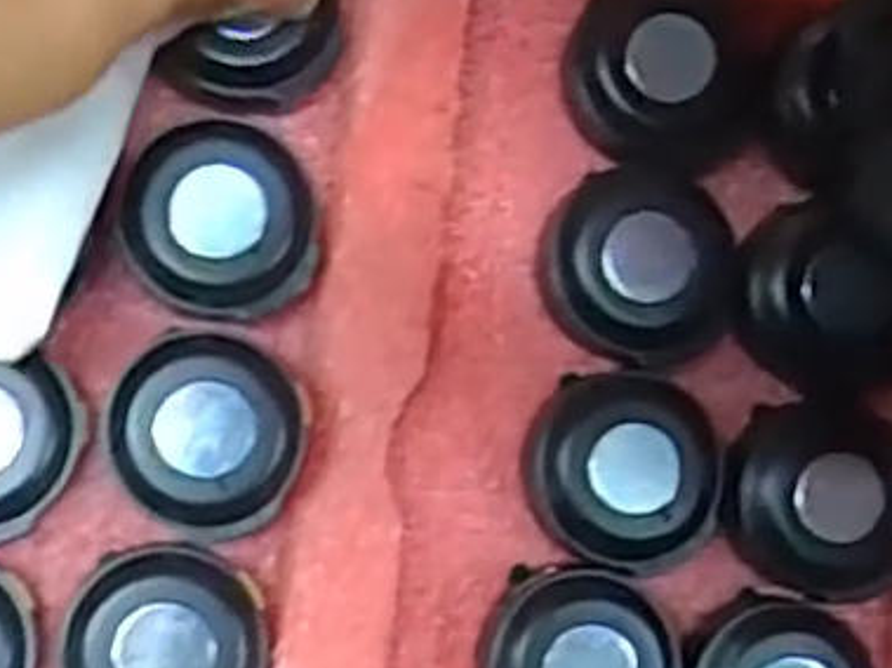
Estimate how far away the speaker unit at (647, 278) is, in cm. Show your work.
Edges: (635, 167), (635, 365)
Real size ≈ 3.1 cm
Apparent size = 365 − 167 = 198 px
Focal length ≈ 1370 px
Depth = focal length × real size ÷ apparent size = 1370 × 3.1 ÷ 198 = 21.4 cm
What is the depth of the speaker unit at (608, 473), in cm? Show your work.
Edges: (628, 373), (628, 571)
Real size ≈ 3.0 cm
Apparent size = 571 − 373 = 198 px
Depth = focal length × real size ÷ apparent size = 1370 × 3.0 ÷ 198 = 20.8 cm
